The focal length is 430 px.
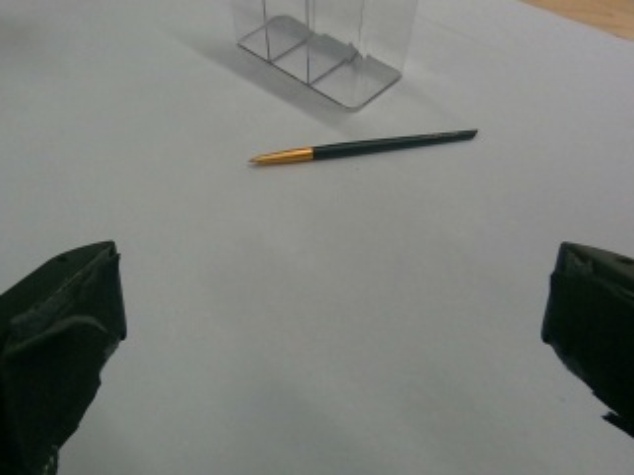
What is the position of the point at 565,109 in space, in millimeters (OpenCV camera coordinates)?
(168, -87, 300)

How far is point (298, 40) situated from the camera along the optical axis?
28.8cm

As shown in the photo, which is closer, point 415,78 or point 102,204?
point 102,204

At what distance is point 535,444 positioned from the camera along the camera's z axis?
0.617 feet

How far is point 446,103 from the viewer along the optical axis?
0.304m

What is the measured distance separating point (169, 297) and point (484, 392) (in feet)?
0.526

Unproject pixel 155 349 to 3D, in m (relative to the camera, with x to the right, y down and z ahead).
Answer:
(-0.080, 0.056, 0.209)

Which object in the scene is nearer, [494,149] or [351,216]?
[351,216]

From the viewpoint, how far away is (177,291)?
226 mm

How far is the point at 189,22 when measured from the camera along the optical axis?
0.363 metres

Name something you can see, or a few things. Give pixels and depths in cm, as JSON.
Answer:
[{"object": "box", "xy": [327, 50], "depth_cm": 27.5}, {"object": "pen", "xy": [367, 147], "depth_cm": 27.5}]

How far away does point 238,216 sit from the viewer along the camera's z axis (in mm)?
252

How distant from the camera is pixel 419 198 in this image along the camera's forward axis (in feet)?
0.851

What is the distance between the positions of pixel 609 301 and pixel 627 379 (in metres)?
0.013

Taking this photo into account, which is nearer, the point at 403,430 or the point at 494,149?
the point at 403,430

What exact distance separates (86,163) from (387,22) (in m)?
0.212

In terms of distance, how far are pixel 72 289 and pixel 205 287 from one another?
16.0 centimetres

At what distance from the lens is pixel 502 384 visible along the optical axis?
20.1 cm
